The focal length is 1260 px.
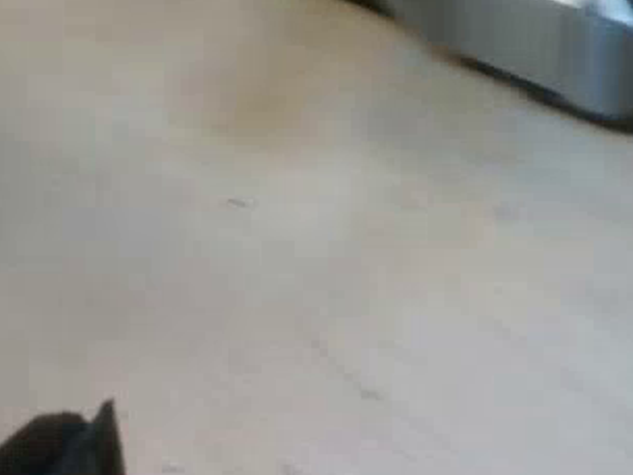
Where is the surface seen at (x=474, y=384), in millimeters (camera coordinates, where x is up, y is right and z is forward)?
(-42, 45, 363)

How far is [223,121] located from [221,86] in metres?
0.014

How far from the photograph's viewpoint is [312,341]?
380 mm

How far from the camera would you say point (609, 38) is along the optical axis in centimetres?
34.6

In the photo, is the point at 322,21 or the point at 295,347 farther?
the point at 322,21

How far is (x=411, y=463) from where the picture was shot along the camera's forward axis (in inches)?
14.07

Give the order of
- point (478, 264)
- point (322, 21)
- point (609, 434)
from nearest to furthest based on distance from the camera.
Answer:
point (609, 434), point (478, 264), point (322, 21)

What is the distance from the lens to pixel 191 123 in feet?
1.390

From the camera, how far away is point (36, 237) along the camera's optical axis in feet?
1.369

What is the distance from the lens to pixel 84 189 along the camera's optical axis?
0.421 meters

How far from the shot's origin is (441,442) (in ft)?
1.174

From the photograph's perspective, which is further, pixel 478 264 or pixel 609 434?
pixel 478 264

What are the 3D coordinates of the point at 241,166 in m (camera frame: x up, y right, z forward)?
(0.023, -0.024, 0.412)

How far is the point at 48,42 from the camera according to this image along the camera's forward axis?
1.480 ft

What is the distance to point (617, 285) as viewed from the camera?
0.366m

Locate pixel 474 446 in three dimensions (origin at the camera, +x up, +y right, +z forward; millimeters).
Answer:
(-59, 44, 355)

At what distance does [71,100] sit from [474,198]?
143 mm

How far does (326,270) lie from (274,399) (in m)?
0.042

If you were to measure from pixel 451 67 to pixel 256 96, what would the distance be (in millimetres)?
65

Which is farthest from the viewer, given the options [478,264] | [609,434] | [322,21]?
[322,21]

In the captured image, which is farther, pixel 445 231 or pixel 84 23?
pixel 84 23

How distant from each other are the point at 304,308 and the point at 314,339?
11 millimetres
